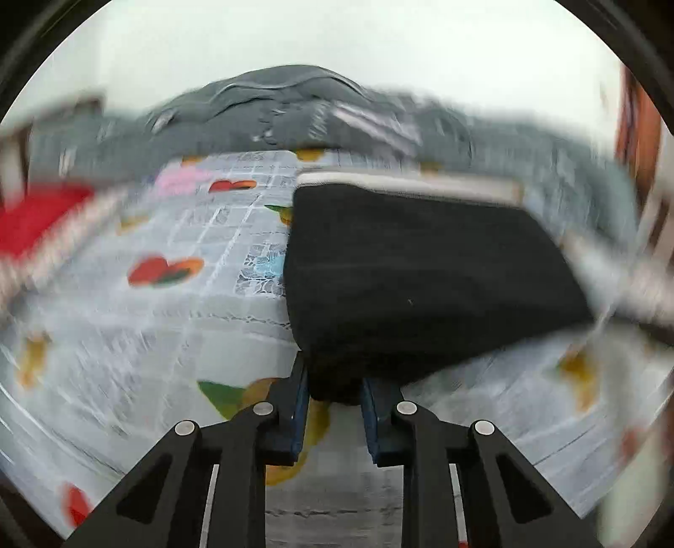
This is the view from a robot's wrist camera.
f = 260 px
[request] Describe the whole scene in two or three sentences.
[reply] A two-fingered gripper reaches toward a piece of black cloth lying on a pale surface printed with colourful fruit. A heap of grey-blue fabric lies behind it against a white wall, and something red is off to the left. The image is somewhat blurry, especially toward the edges.
[request] Distance from camera: which is greater, pixel <464, 237> or pixel <224, 361>?
[reply] Pixel <464, 237> is the farther one.
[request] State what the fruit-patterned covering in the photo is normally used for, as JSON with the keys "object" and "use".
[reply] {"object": "fruit-patterned covering", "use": "covering and protecting a surface such as a table"}
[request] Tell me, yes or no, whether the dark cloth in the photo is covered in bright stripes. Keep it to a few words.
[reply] No, it looks plain.
[request] Which one is more in the foreground, the point seen at <400, 274> or pixel <402, 139>?
[reply] Closer: the point seen at <400, 274>
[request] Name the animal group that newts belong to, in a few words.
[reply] Amphibians
